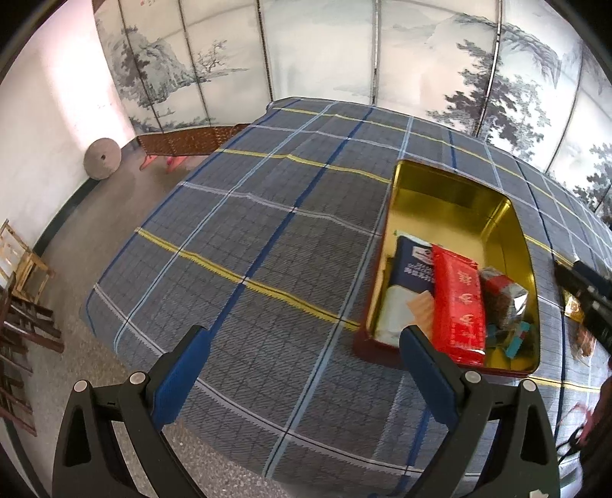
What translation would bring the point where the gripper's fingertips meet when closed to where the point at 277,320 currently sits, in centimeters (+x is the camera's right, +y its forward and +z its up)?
(-2.4, 7.9, -1.9)

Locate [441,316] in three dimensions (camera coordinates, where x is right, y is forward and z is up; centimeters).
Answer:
(10.4, 15.4, -4.2)

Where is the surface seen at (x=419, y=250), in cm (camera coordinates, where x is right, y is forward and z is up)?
(10.6, 20.0, 0.9)

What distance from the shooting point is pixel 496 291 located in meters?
0.16

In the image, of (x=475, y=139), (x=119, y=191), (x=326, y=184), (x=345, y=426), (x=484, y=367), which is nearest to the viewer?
(x=484, y=367)

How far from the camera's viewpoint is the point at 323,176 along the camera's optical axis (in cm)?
32.7

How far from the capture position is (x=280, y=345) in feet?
0.64

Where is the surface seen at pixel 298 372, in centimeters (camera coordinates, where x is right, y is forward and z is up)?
(-0.5, 18.1, -9.3)

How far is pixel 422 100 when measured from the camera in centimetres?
75.2

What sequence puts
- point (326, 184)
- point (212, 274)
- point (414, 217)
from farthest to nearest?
point (326, 184) > point (414, 217) > point (212, 274)

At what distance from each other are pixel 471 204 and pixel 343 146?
0.775 ft

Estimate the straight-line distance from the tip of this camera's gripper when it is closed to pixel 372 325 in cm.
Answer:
6.0

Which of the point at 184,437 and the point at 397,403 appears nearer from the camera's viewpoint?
the point at 397,403

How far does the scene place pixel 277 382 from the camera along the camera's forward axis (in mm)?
177

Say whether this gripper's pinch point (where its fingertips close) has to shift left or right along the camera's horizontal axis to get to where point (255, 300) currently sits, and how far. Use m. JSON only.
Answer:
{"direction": "left", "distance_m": 0.047}

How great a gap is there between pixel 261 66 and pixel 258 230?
1072 mm

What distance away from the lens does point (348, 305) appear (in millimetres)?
214

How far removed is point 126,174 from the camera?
172.2cm

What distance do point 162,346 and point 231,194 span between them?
0.22m

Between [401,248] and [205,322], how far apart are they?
0.20m

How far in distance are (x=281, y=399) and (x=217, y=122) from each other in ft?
5.03

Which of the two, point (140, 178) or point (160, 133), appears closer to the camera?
point (160, 133)

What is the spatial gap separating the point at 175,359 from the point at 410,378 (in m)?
0.18

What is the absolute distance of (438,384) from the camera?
66 mm

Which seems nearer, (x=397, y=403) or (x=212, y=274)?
(x=397, y=403)

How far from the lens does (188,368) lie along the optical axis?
0.08 m

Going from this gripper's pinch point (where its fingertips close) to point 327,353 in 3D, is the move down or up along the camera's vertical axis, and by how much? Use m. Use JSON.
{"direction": "down", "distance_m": 0.044}
